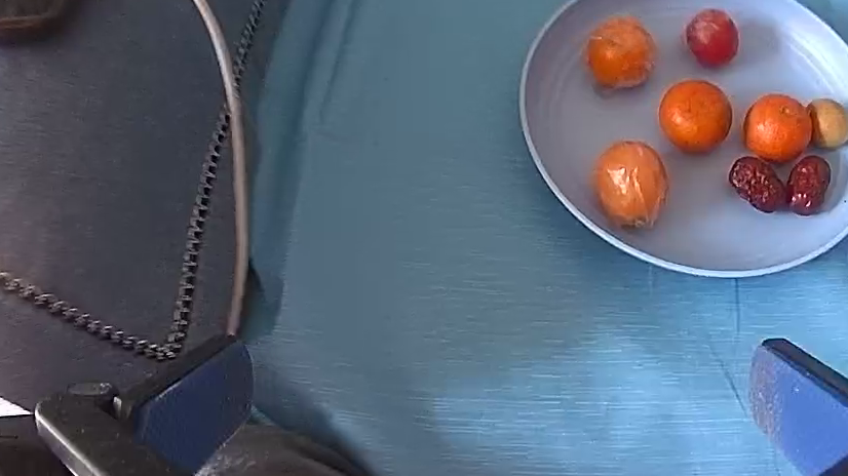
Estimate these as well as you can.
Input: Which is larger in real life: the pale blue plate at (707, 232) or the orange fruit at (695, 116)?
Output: the pale blue plate
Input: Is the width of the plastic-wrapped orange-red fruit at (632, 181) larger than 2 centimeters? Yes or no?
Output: yes
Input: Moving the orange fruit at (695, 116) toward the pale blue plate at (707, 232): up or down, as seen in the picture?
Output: down
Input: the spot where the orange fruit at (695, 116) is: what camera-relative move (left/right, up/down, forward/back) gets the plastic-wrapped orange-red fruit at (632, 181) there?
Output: right 3.6 centimeters, up 3.2 centimeters and forward 2.3 centimeters
